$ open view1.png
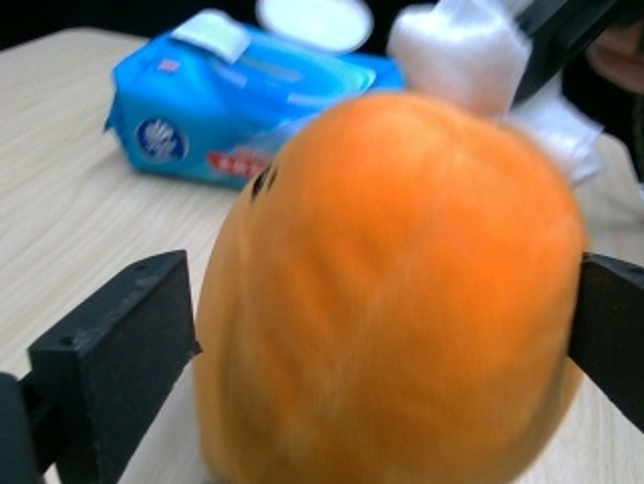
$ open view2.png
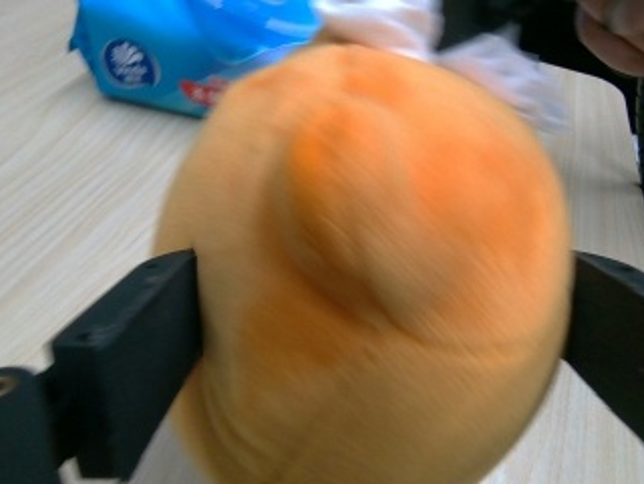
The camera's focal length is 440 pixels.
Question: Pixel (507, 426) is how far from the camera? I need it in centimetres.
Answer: 7.6 cm

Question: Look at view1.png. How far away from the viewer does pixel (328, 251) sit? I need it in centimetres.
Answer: 8.0 cm

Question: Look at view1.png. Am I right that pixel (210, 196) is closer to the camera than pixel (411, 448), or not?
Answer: no

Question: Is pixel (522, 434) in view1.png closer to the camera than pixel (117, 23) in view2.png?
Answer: yes

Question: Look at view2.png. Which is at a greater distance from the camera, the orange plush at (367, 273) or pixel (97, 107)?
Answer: pixel (97, 107)

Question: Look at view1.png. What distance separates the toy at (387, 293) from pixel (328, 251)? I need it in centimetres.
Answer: 1.7 cm

